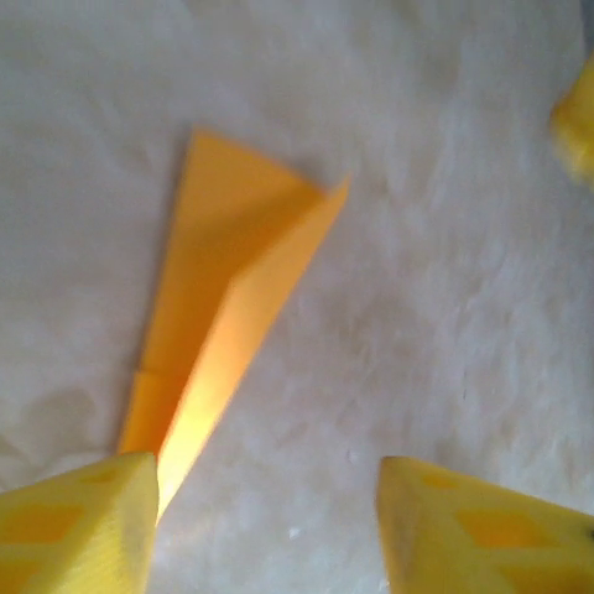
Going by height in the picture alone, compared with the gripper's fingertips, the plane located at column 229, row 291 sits higher.
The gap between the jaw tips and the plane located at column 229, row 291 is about 0.117m.
